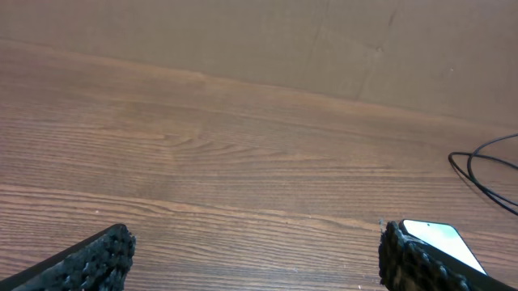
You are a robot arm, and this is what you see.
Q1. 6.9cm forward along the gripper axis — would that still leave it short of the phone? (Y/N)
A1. Y.

